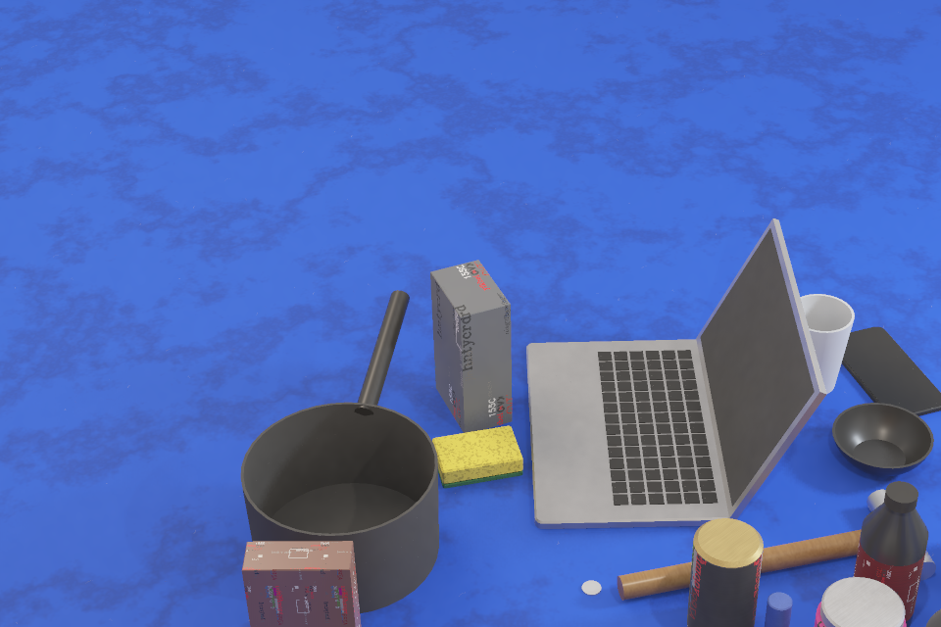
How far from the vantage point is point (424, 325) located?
2044 millimetres

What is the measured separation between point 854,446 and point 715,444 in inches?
6.12

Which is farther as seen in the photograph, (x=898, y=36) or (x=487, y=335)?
(x=898, y=36)

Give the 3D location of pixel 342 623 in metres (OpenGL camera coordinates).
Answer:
(-0.118, -0.287, -1.526)

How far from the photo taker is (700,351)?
1.966 metres

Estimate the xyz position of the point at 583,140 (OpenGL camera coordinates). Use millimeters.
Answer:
(164, 250, -2387)

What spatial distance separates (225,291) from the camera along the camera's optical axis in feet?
6.931

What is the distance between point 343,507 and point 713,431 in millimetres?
423

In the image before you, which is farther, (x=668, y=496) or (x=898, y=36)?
(x=898, y=36)

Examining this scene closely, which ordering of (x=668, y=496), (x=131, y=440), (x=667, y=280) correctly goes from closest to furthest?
(x=668, y=496) → (x=131, y=440) → (x=667, y=280)

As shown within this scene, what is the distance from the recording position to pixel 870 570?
5.191ft

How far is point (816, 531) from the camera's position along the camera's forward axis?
174.2 cm

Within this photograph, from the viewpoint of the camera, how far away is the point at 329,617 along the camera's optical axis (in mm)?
1522

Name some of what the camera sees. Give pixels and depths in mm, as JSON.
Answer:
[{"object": "pot", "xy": [352, 481], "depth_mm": 1813}, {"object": "laptop", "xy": [675, 409], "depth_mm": 1885}]

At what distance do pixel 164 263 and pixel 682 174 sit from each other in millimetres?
724

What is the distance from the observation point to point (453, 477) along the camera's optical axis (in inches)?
70.89

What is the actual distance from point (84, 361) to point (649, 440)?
0.692m

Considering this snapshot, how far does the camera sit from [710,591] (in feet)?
5.145
